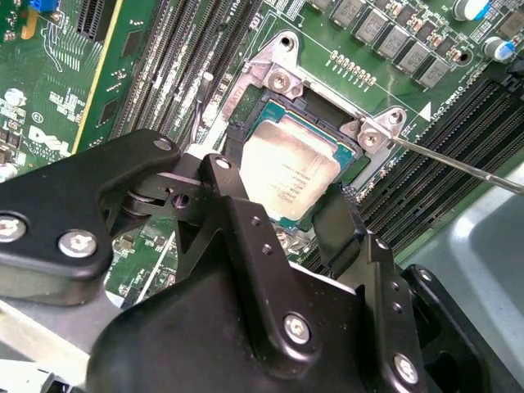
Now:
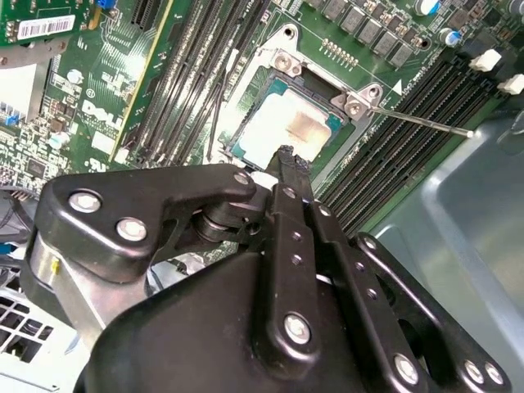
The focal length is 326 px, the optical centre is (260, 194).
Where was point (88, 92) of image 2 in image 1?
[34, 116]
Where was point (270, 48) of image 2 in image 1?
[262, 63]
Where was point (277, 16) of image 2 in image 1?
[272, 21]
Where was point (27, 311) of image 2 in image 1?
out of view
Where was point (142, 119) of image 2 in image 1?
hidden
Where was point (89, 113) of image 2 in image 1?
[38, 141]
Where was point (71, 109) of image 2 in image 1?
[15, 136]
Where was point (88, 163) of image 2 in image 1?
hidden
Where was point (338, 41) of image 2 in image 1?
[351, 54]
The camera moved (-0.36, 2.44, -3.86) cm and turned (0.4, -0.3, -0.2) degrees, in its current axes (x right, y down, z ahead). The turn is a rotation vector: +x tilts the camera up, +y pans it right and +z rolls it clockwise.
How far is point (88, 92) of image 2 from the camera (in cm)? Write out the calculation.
Same point in image 1: (34, 116)
Lens distortion: small
With the camera's turn undone = (34, 116) rotated by (-0.4, 0.3, 0.2) degrees = (37, 118)
Parallax in x = 37 − 88 = -51 px
Pixels from centre = 37 − 260 = -223 px
Depth = (focal length × move right − pixels from centre × move ahead) ÷ parallax = (326 × (-0.36) − (-223) × (-3.86)) ÷ (-51) = (-117.36 − 860.78) ÷ (-51) = -978.14 ÷ (-51) = 19.2 cm
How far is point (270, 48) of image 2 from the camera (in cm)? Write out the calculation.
Same point in image 1: (262, 63)
Lens distortion: small
With the camera's turn undone = (262, 63) rotated by (-0.4, 0.3, 0.2) degrees = (264, 66)
Parallax in y = 66 − 48 = 18 px
Pixels from centre = 66 − 194 = -128 px
Depth = (focal length × move down − pixels from centre × move ahead) ÷ parallax = (326 × 2.44 − (-128) × (-3.86)) ÷ 18 = (795.44 − 494.08) ÷ 18 = 301.36 ÷ 18 = 16.7 cm
